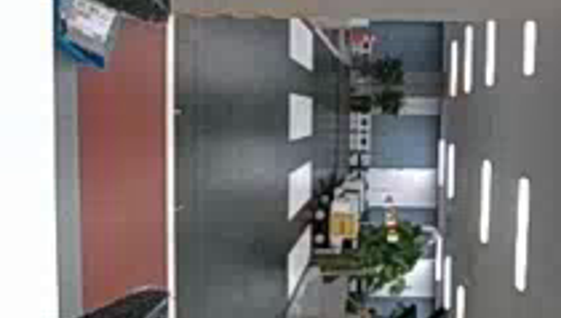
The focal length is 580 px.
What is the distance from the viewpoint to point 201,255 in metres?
3.715

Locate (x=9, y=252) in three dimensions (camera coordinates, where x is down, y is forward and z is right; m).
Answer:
(0.074, 0.507, -0.210)

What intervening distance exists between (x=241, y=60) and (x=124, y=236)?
2.230m

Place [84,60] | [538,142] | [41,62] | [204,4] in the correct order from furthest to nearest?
1. [538,142]
2. [204,4]
3. [84,60]
4. [41,62]

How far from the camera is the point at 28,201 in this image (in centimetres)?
52.9

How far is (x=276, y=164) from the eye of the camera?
5974 mm

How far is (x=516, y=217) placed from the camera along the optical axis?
6.484 m

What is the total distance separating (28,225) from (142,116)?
7.615 feet

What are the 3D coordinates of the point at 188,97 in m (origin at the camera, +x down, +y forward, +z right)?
(-0.349, 3.431, -0.498)

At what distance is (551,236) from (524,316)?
4.550 feet

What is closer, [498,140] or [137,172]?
[137,172]

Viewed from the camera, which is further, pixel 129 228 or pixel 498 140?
pixel 498 140

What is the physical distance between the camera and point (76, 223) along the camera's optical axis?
87.57 inches

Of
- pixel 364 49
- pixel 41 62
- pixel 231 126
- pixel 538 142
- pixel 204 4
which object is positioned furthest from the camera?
pixel 364 49

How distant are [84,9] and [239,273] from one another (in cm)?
297.1

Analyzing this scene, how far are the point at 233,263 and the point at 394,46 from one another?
30.152 ft

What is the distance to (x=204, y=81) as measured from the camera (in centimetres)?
370.8

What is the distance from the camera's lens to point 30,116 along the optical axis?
52.9 cm

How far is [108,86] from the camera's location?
247.0 cm

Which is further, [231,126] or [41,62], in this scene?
[231,126]

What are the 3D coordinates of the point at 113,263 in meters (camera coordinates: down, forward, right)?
(0.429, 2.558, -0.667)

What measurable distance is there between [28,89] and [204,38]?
10.635 feet

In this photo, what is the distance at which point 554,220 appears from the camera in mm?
5014
